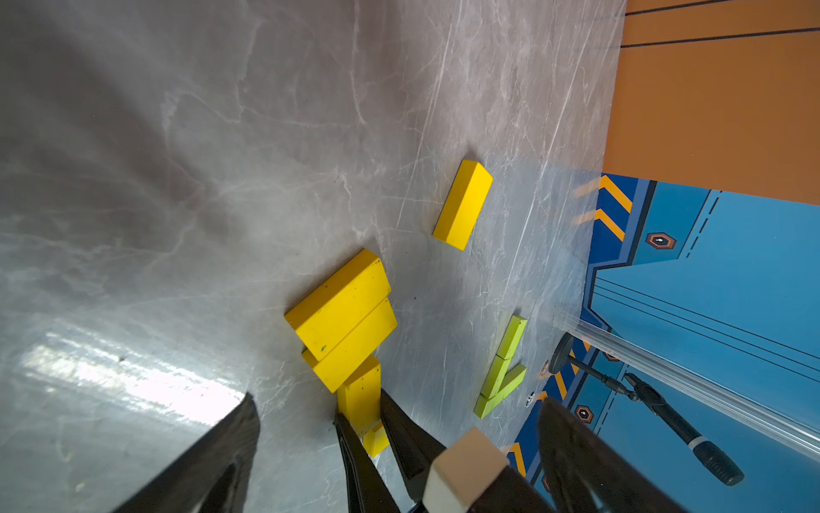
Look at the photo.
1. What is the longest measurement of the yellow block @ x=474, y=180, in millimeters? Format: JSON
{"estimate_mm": 60}
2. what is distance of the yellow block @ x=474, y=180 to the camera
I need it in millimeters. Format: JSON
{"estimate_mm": 214}
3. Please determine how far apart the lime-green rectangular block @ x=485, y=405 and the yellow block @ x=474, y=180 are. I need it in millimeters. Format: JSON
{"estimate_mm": 344}
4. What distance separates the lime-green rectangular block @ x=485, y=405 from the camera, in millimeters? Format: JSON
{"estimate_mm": 426}
